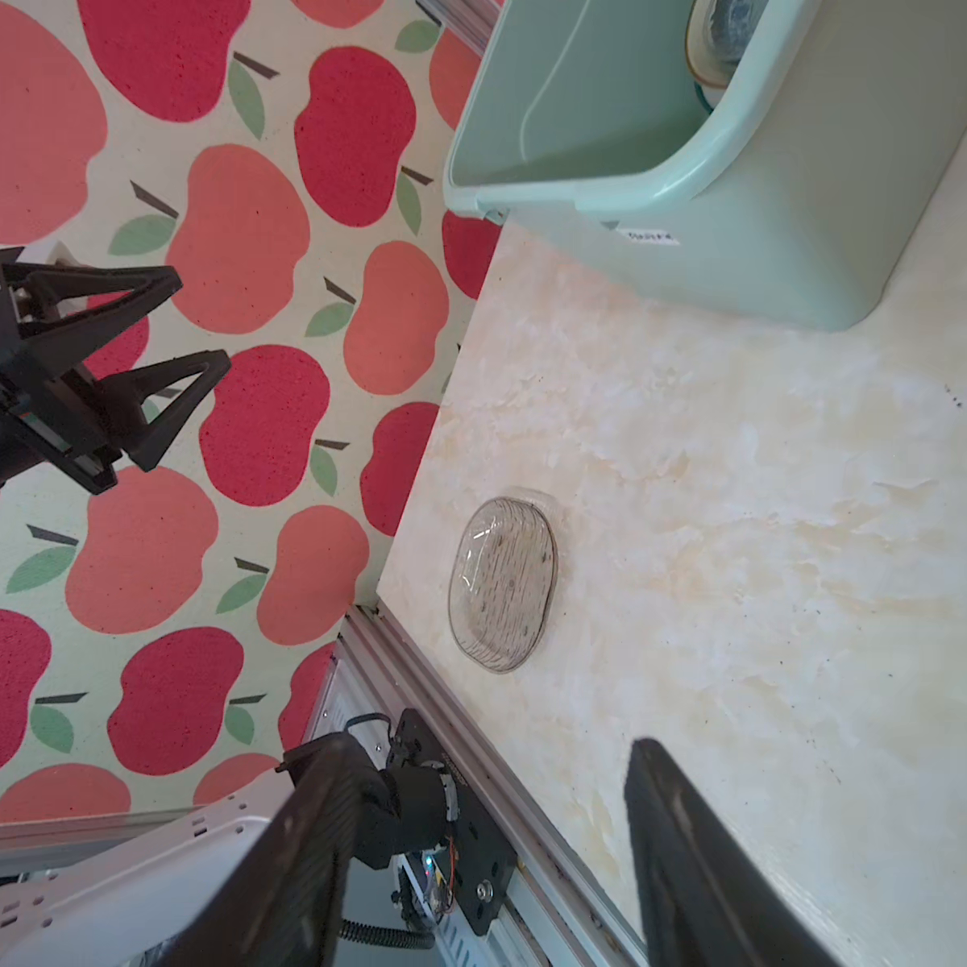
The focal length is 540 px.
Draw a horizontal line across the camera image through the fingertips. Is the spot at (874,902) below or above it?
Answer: below
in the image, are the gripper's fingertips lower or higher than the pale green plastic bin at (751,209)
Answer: lower
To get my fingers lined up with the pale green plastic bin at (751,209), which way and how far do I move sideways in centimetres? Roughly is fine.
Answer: right: 12 centimetres
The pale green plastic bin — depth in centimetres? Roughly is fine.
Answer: 24 centimetres
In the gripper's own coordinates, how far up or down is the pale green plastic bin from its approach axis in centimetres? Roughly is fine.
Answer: up: 7 centimetres
